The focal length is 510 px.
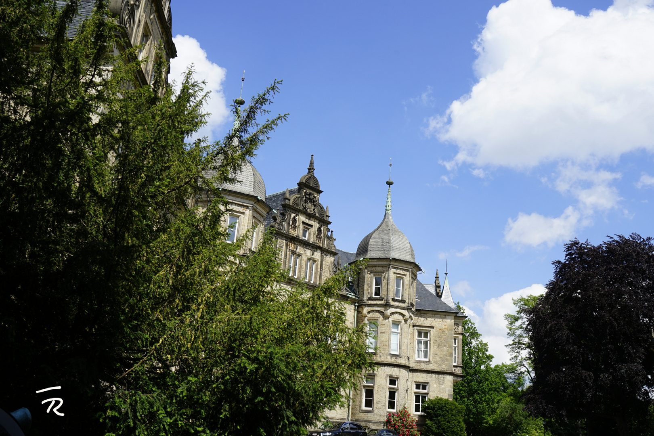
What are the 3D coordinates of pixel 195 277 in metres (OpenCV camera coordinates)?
(-2.10, 0.96, 8.07)

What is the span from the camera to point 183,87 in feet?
27.9

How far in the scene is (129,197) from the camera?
648cm

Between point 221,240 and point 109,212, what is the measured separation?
2.83 m

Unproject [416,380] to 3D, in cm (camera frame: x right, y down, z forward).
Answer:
(624, 1128, 3516)

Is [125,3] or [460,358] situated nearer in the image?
[125,3]

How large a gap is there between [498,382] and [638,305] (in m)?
25.3

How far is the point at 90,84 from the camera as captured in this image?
6855 mm

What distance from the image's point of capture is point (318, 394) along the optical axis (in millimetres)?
8898

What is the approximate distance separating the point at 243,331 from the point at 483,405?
4232 centimetres

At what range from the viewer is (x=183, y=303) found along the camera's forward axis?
8125 millimetres

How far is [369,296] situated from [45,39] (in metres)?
28.5

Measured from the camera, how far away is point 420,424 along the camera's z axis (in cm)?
3381

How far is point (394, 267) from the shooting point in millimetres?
34938

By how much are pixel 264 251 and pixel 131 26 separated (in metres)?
9.09

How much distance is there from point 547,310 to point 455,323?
11.7 meters

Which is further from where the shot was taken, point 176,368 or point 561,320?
point 561,320

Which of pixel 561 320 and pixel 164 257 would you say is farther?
pixel 561 320

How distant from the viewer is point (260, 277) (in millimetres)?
9750

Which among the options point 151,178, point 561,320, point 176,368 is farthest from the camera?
point 561,320

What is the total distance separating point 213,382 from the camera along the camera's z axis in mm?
7629

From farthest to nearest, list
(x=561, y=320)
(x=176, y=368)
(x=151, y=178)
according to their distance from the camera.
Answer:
1. (x=561, y=320)
2. (x=176, y=368)
3. (x=151, y=178)

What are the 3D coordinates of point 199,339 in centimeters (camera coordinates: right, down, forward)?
(-190, 182, 755)
